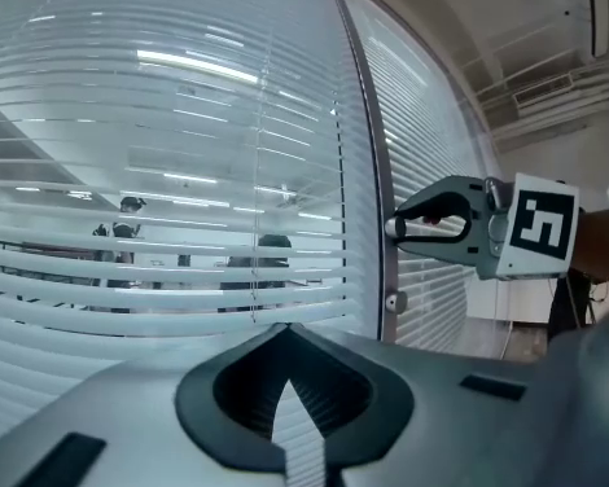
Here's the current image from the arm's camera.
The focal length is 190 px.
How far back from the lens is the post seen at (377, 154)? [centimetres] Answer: 25.8
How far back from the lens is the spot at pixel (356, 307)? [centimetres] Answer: 23.4
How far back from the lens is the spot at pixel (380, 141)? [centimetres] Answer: 26.6
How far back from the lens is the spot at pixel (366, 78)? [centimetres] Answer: 27.5
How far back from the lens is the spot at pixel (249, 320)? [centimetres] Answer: 16.3
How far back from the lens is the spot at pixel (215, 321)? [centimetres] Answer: 14.8
